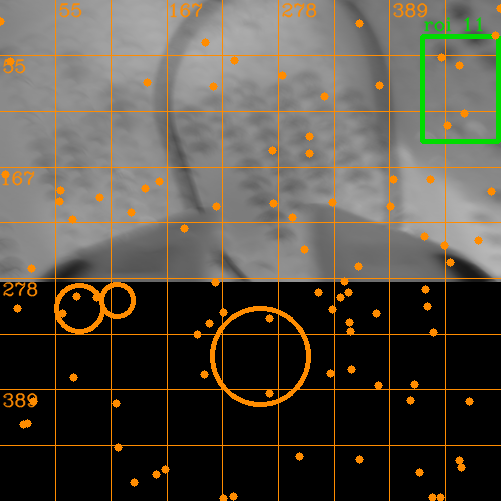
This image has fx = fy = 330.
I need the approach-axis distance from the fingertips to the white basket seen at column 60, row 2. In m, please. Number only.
0.116

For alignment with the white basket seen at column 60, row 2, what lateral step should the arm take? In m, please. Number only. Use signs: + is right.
-0.111

